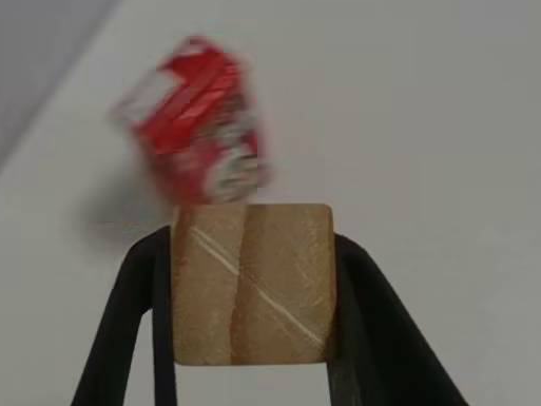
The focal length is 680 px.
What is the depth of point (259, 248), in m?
0.09
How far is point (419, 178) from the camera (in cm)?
31.9
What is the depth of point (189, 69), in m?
0.25
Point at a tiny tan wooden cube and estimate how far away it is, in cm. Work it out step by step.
Pixel: (253, 251)
Endpoints: (172, 286), (335, 282)
Size in pixels = √((335 − 172)² + (286 − 282)²) = 163 px
Real size ≈ 2.2 cm
Depth = focal length × real size ÷ size in pixels = 680 × 2.2 ÷ 163 = 9.2 cm
